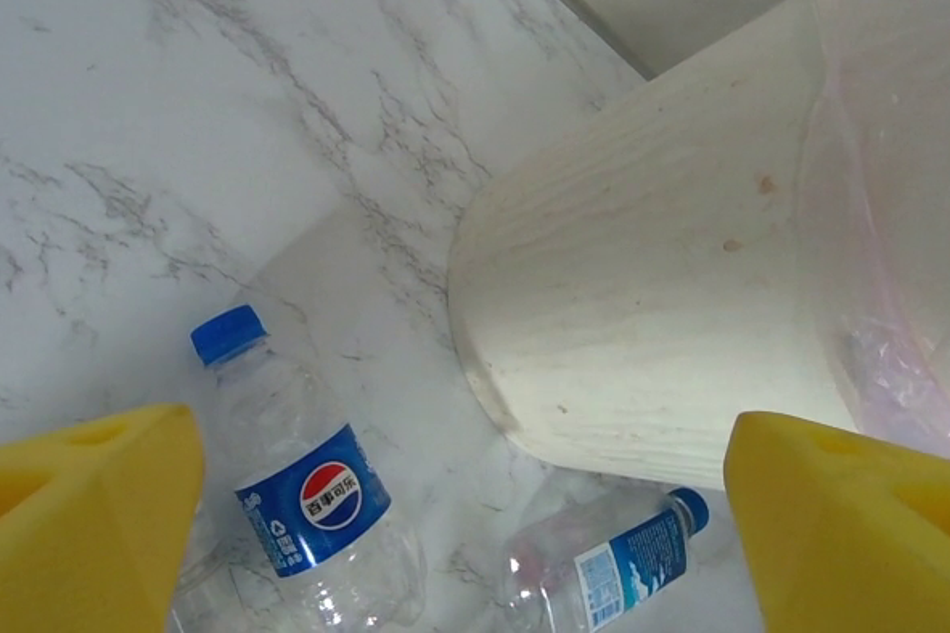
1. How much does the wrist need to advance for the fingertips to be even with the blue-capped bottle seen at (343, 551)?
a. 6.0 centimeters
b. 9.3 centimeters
b.
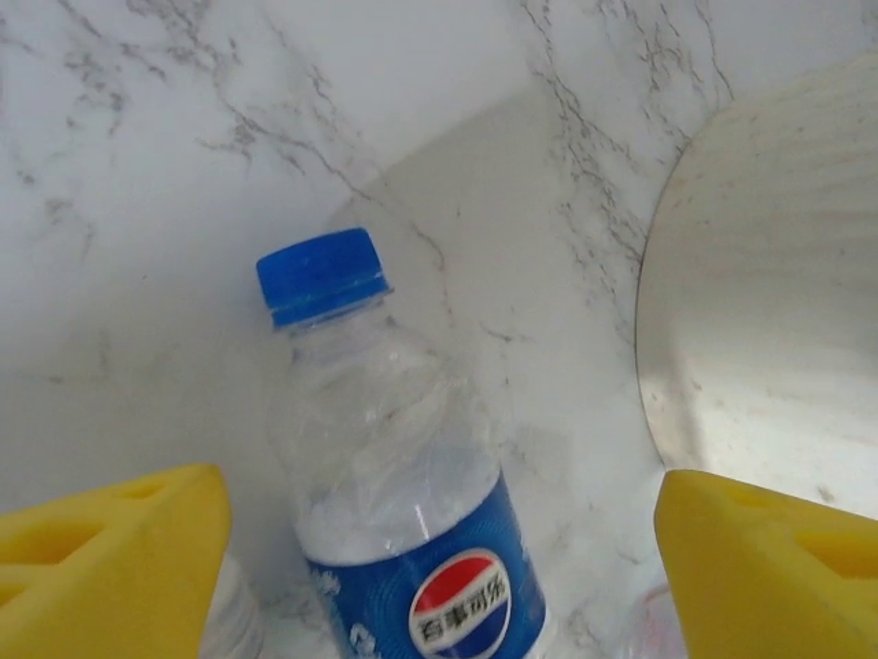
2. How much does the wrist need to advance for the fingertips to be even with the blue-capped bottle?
1.3 centimeters
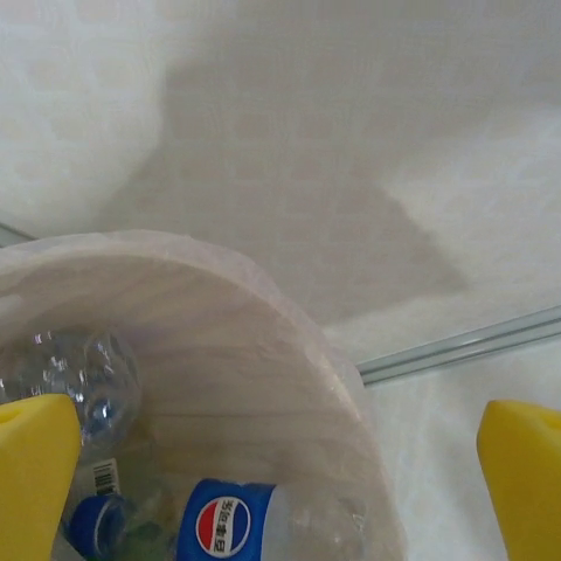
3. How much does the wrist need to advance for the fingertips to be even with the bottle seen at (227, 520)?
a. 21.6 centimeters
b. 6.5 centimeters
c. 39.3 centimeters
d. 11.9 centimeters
b.
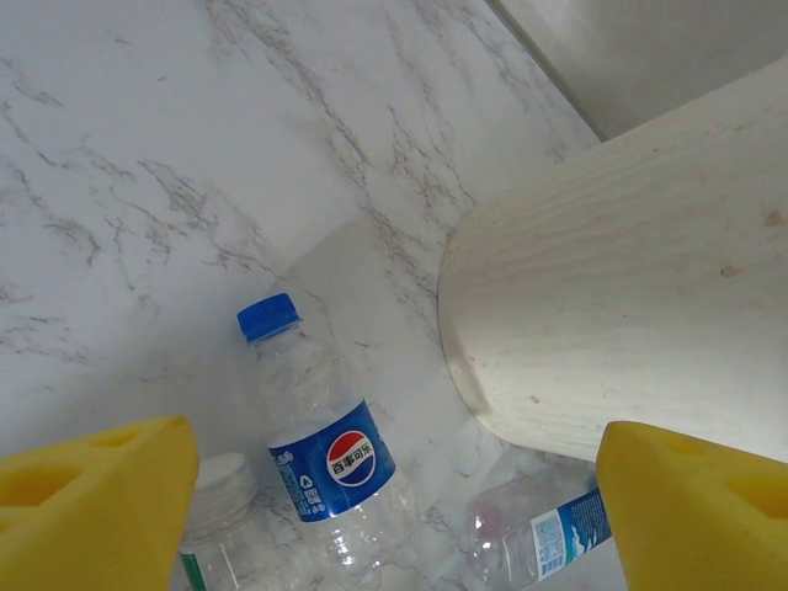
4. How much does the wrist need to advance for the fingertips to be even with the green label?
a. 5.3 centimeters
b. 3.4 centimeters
a.
